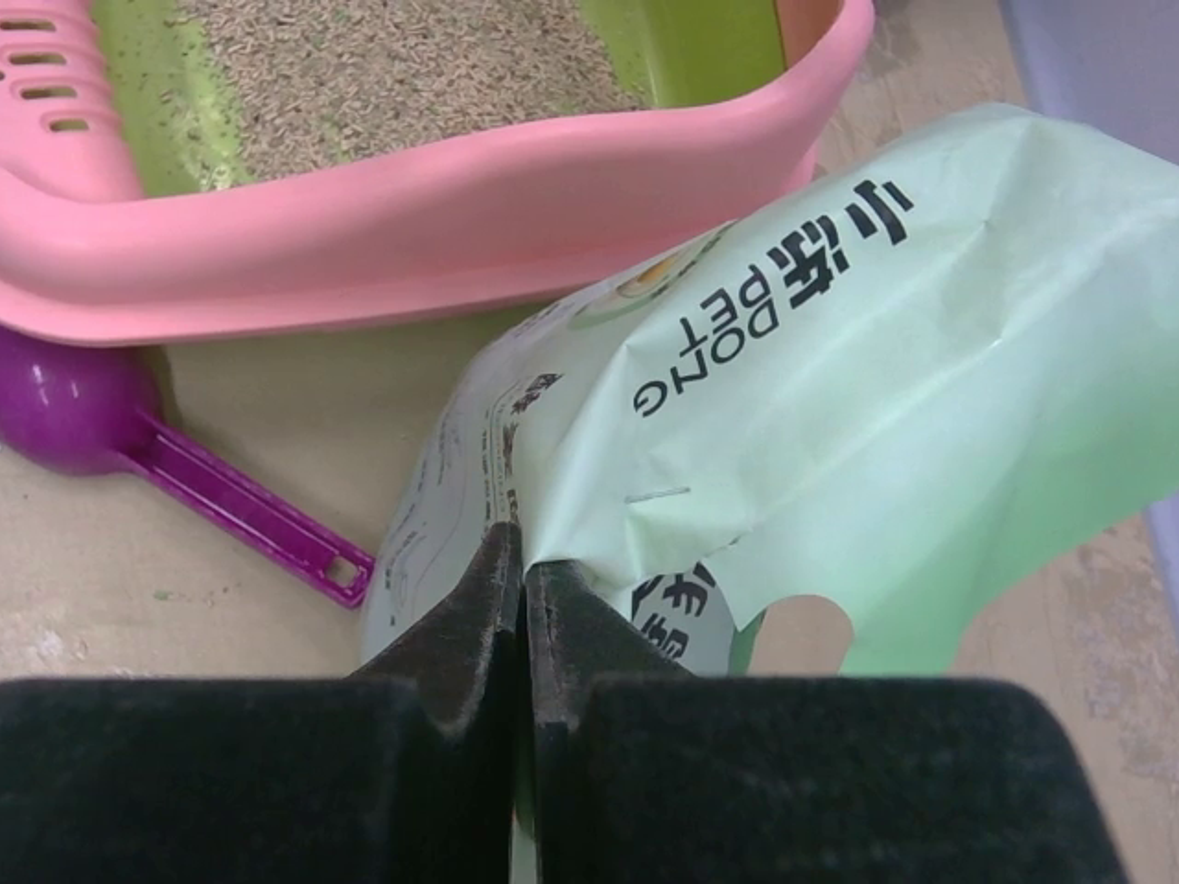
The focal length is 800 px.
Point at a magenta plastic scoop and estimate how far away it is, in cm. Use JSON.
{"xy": [63, 400], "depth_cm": 29.4}
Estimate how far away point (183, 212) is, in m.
0.249
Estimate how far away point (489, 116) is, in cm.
38.6
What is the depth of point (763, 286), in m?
0.146
